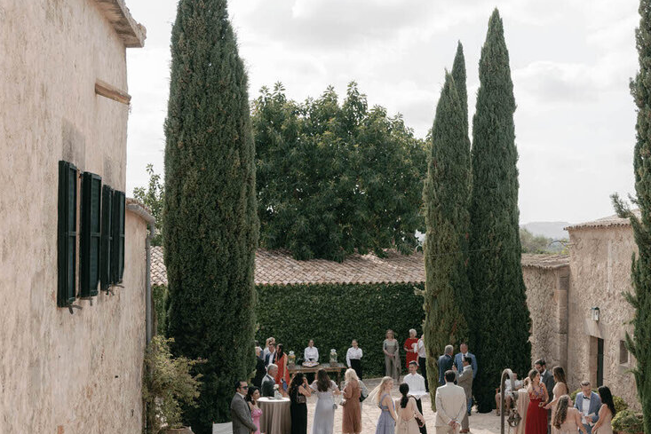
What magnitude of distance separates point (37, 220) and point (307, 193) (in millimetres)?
28741

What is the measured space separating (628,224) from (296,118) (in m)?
19.4

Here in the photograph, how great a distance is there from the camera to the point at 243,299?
1581cm

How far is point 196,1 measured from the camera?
1556 cm

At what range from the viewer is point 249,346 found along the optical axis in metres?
15.9

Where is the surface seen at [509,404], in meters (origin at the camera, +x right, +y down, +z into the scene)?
(3.53, 3.59, 17.20)

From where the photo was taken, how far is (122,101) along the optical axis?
25.8 feet

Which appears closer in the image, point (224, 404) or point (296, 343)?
point (224, 404)

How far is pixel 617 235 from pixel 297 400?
705 cm

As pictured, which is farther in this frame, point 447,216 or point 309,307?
point 309,307

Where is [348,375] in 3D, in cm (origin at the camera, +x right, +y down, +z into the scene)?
(42, 284, 1623)

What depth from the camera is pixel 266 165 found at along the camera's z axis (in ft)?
110

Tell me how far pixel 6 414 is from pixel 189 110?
11.4 metres

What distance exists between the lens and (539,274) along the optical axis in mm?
22621

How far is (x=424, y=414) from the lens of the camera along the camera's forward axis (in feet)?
67.3

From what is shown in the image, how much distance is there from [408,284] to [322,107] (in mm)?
10552

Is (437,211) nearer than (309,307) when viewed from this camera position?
Yes

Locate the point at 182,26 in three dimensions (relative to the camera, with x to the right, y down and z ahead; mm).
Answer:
(-2452, -3287, 15557)

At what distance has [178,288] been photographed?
51.2ft

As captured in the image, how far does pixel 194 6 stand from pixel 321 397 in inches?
292

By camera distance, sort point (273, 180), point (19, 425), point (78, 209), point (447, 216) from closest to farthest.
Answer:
point (19, 425), point (78, 209), point (447, 216), point (273, 180)

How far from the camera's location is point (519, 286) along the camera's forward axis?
21415 mm

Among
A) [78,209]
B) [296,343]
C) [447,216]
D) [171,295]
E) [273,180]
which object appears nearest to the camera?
[78,209]
